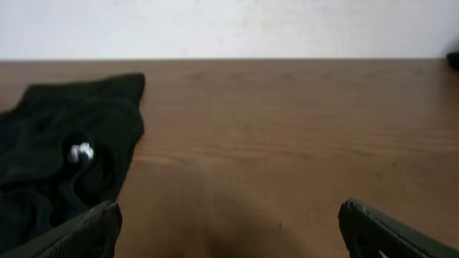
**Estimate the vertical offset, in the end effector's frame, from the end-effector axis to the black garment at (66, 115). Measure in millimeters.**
Down by 55 mm

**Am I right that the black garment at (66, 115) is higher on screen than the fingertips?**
Yes

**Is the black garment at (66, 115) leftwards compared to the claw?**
Yes

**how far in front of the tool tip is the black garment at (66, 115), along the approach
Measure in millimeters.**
234 mm

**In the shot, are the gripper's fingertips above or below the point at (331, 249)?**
Above

